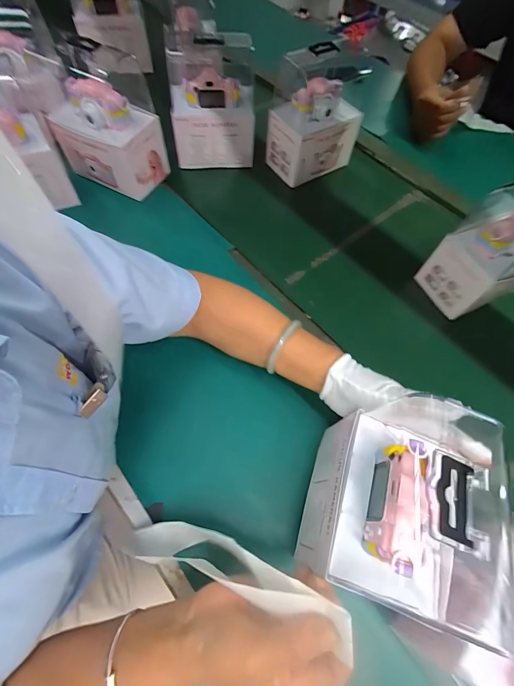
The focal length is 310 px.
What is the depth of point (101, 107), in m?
0.456
